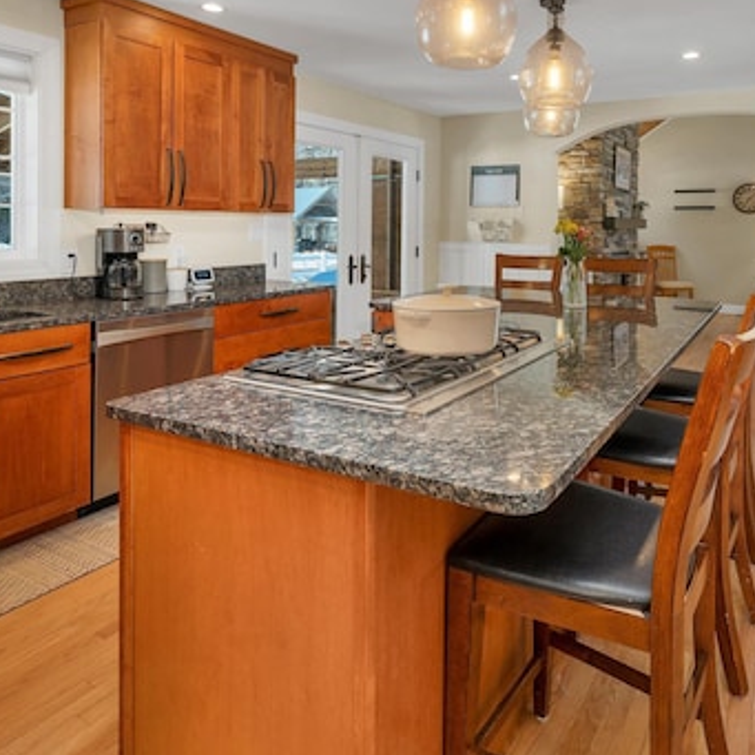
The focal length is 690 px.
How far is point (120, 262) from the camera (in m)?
3.404
